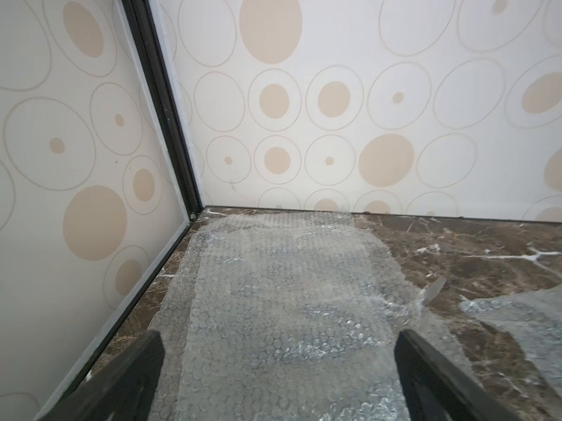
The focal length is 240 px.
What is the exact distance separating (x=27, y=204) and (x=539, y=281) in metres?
0.679

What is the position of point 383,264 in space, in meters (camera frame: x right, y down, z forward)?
(0.166, 0.081, 0.385)

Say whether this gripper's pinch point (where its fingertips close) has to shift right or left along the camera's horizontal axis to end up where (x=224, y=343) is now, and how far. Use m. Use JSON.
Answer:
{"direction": "left", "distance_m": 0.070}

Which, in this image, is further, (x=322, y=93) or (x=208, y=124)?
(x=208, y=124)

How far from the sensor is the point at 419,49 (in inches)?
15.08

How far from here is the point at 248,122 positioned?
1.580 ft

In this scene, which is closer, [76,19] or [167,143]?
[76,19]

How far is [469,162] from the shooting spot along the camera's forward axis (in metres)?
0.461

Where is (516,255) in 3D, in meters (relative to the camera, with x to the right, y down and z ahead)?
(0.388, 0.070, 0.391)

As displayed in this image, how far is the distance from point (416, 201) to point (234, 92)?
1.423 ft

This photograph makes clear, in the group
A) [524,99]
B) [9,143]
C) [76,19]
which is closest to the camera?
[9,143]

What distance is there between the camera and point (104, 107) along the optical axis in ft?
1.172

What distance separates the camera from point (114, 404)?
0.068 metres

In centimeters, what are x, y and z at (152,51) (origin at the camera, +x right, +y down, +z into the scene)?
(-22.9, -26.5, 41.7)

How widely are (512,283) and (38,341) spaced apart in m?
0.637

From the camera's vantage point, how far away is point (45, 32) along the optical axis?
276mm

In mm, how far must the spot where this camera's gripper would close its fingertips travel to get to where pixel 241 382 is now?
210

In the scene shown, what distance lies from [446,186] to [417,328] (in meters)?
0.321

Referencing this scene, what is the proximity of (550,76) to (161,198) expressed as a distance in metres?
0.712

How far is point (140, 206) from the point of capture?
0.438 m

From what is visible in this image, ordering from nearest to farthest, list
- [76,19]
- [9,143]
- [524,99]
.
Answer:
[9,143], [76,19], [524,99]

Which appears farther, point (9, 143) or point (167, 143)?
point (167, 143)

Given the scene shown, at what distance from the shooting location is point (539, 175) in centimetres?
45.3

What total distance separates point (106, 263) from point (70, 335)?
97 mm

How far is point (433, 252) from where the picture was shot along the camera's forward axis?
405 millimetres

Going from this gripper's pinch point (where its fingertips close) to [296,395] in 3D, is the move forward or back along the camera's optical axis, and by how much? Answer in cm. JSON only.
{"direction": "forward", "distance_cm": 15.0}

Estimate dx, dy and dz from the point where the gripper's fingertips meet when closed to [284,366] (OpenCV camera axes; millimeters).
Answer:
(5, 116, 175)
